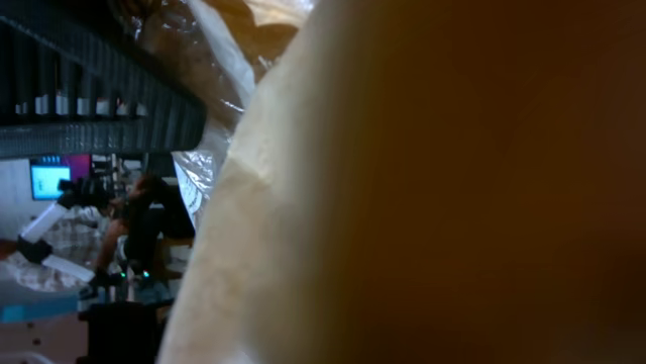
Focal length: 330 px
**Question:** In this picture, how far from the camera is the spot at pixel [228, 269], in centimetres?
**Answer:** Roughly 7.4 cm

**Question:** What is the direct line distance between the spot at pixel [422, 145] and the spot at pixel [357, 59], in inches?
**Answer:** Roughly 1.0 in

